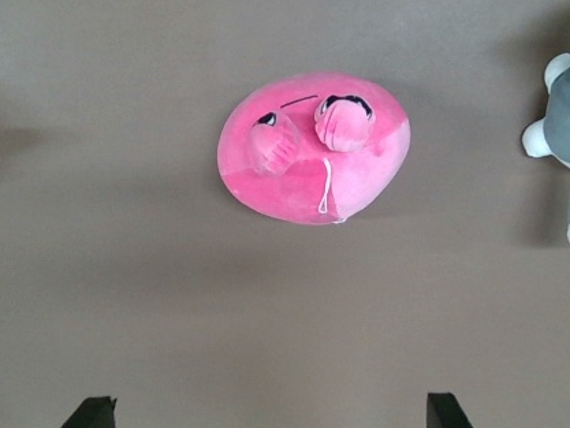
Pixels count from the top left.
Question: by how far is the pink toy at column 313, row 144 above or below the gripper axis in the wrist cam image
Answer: 0.083 meters up

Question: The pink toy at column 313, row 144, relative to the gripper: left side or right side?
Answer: right

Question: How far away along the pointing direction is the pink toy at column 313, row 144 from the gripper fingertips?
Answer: 0.296 meters

